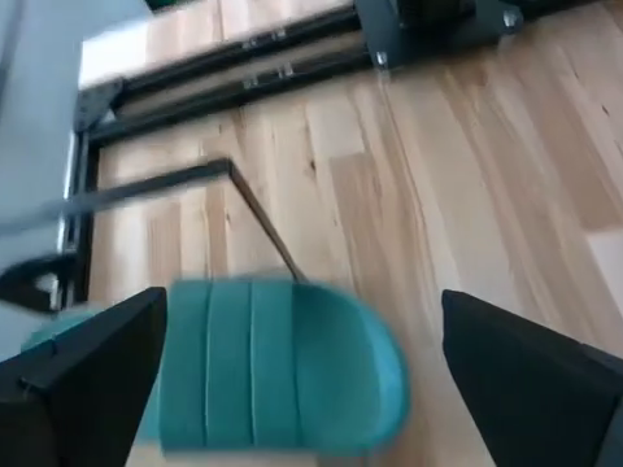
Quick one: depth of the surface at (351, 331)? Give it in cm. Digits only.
24.3

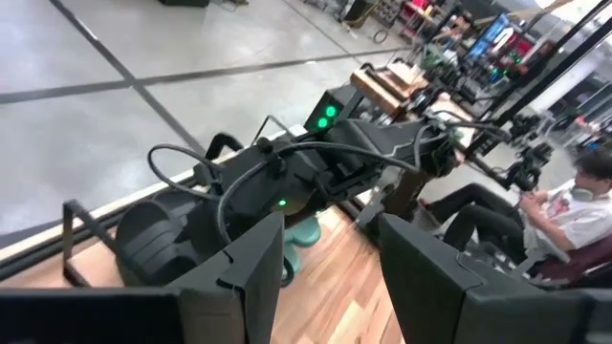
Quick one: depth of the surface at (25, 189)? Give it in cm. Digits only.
131.6

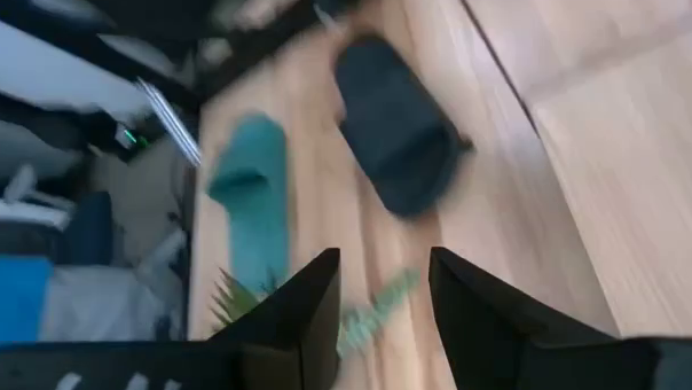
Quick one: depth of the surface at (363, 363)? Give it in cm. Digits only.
35.4

